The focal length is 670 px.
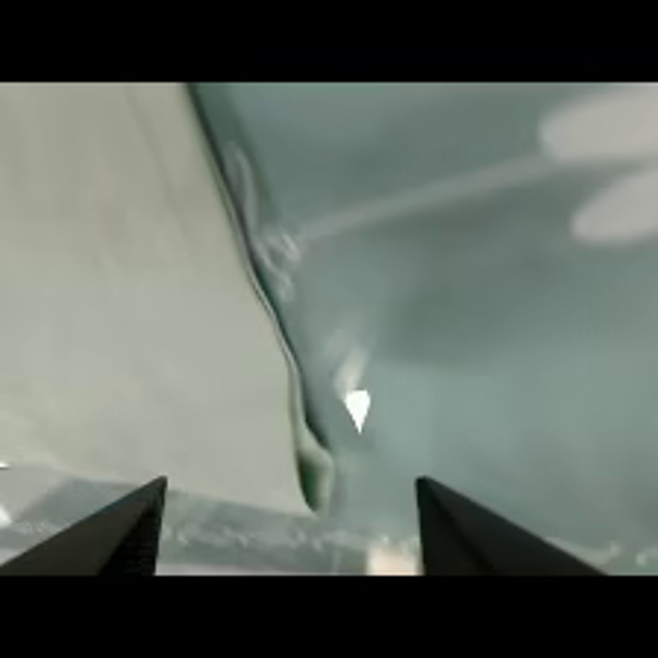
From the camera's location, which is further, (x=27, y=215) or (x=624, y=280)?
(x=27, y=215)

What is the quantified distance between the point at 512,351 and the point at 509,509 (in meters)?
0.062

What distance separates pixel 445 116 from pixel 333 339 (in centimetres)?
7.5

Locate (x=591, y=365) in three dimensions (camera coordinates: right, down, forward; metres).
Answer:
(0.078, 0.000, 0.171)

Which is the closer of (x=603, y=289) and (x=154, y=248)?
(x=603, y=289)

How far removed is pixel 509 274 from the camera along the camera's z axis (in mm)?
166

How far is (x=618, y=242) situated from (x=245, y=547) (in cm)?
20.7

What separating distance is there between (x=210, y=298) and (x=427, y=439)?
0.083 metres

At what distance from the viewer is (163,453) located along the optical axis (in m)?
0.285

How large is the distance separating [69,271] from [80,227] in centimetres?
2.2

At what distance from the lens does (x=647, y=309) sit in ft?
0.513

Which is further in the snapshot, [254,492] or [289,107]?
[254,492]

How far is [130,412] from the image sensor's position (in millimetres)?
278

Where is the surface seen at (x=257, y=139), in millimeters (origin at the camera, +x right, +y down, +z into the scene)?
(-7, -59, 176)

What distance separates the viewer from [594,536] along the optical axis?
0.205 m

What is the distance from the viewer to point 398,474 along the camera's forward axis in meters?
0.227

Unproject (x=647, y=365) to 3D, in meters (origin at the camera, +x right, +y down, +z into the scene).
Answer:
(0.088, 0.000, 0.165)

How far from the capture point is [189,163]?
7.50 inches

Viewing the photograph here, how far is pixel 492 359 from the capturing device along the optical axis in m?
0.183

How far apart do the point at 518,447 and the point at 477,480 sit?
0.021 meters

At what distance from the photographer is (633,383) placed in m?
0.169
